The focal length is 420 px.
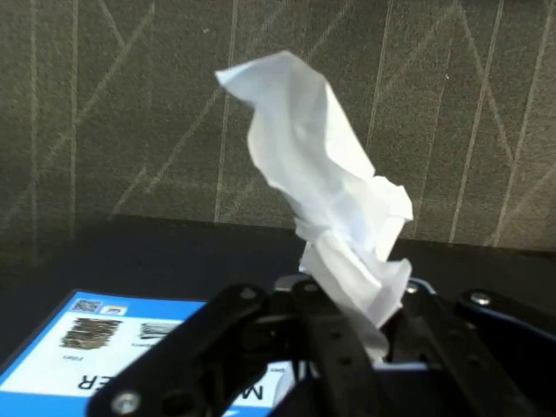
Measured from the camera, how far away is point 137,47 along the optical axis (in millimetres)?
836

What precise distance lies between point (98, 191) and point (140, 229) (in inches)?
6.99

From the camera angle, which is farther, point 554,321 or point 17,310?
point 17,310

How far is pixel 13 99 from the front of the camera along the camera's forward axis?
839mm

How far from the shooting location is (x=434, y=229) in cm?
97.9

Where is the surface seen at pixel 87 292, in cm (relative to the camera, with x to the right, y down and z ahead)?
(-22.4, 9.9, 49.2)

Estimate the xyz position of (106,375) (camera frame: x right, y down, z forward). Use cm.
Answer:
(-14.1, 13.8, 34.5)

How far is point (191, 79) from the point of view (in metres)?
0.859

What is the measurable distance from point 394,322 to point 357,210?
3.6 centimetres

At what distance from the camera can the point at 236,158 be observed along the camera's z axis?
903mm

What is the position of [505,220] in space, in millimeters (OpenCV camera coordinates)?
(520, 27, 991)

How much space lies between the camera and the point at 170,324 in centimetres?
44.1

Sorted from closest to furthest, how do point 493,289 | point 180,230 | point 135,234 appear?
point 493,289 < point 135,234 < point 180,230

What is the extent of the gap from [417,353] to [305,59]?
0.832 metres

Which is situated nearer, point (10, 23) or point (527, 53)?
point (10, 23)

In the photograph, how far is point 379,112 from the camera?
90.9 cm

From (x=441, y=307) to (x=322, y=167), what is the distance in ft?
0.171

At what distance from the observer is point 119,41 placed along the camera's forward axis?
2.728ft

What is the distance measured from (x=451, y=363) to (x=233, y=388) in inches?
2.25

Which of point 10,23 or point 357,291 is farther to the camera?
point 10,23

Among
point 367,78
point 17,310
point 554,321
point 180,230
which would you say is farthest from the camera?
point 367,78

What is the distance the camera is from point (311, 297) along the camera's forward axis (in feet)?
0.402

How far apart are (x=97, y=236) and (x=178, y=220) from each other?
0.662ft
